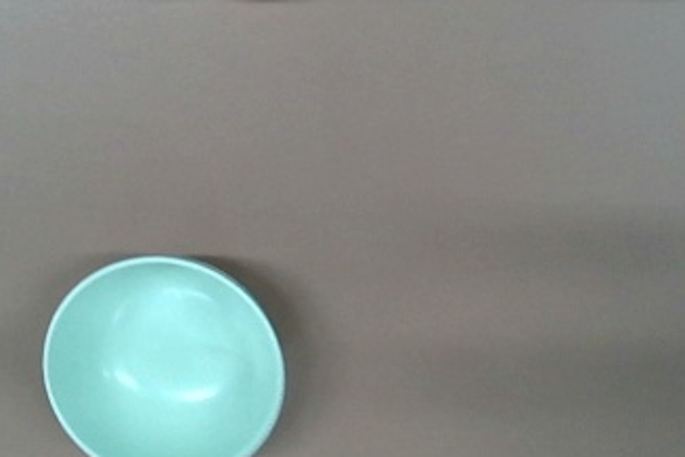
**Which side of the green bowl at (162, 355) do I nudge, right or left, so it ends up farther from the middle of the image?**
right

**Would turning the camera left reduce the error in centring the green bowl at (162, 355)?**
yes

